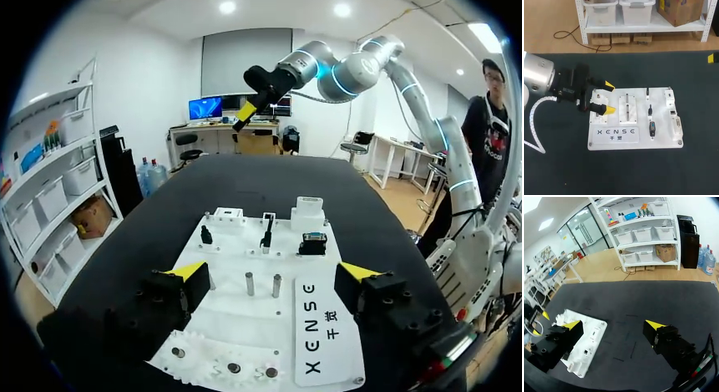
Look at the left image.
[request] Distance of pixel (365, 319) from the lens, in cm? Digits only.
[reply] 5.6
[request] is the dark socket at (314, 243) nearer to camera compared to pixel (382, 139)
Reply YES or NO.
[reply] YES
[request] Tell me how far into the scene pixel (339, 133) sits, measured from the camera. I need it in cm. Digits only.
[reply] 259.2
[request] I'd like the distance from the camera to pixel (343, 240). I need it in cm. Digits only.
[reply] 28.0
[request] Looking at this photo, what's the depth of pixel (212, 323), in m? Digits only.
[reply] 0.155
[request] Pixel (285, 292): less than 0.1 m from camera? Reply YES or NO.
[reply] NO
